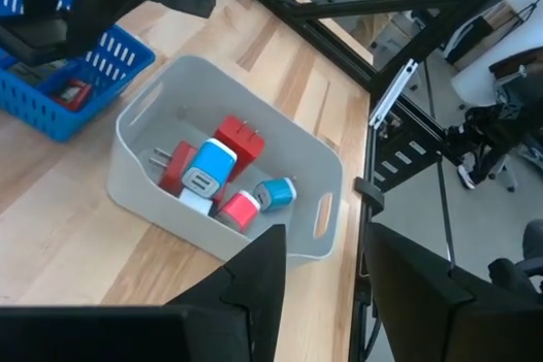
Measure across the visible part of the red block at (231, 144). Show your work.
True span ≈ 4.5 cm
Endpoints: (216, 129), (249, 163)
Span in the image = √((249 - 216)² + (163 - 129)²) = 47 px
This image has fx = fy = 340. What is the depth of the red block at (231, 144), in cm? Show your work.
Depth = focal length · true span / span in the image = 340 · 4.5 / 47 = 32.6 cm
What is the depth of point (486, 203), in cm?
320.3
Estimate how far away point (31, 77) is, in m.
0.287
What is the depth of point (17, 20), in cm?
23.1
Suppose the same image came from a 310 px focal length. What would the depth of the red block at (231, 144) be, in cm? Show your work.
Depth = focal length · true span / span in the image = 310 · 4.5 / 47 = 29.7 cm
